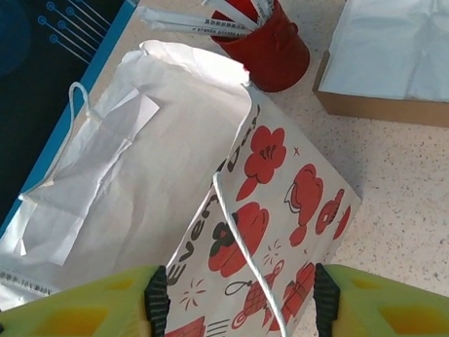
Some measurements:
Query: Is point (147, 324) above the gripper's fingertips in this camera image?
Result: no
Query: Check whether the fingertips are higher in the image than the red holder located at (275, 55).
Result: no
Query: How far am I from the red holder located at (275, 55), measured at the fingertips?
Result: 42 centimetres
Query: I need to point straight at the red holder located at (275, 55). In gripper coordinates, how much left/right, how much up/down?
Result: right by 5 centimetres, down by 4 centimetres
